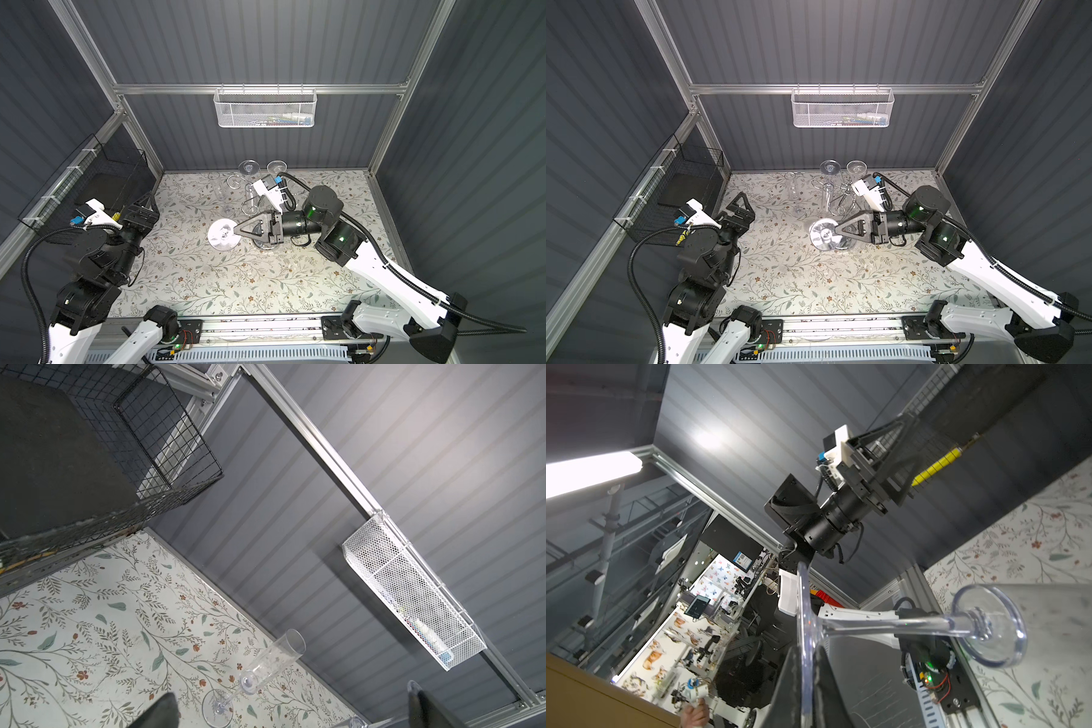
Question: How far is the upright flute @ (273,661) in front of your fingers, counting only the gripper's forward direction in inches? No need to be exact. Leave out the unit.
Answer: 9

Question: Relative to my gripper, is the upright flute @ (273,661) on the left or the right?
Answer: left

